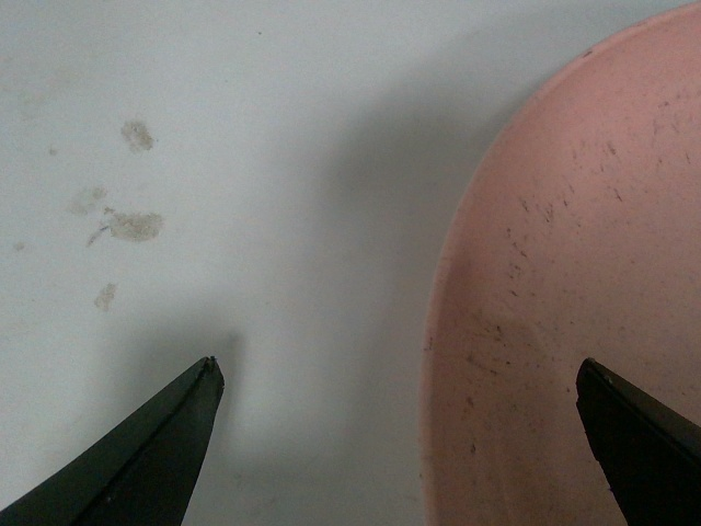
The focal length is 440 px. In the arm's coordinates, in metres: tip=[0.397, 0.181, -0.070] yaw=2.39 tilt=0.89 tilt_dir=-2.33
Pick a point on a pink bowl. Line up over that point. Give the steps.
Pink bowl: pixel (571, 262)
Where the gripper would land: (384, 368)
Offset right in the picture ≈ 0.051 m
Offset up in the picture ≈ 0.029 m
Picture right, in the arm's axes = (cos(yaw), sin(yaw)) = (cos(2.39), sin(2.39)) = (-0.731, 0.683)
Picture up, in the arm's axes = (-sin(yaw), cos(yaw)) = (-0.683, -0.731)
Move = offset right · picture right + offset up · picture up = 0.051 · (-0.731, 0.683) + 0.029 · (-0.683, -0.731) = (-0.057, 0.014) m
Target = tip + move = (0.397, 0.181) + (-0.057, 0.014) = (0.340, 0.195) m
Length of the move = √((-0.057)² + 0.014²) = 0.059 m
Lined up before the move (within 0.02 m)? 0.059 ≥ 0.02, so no
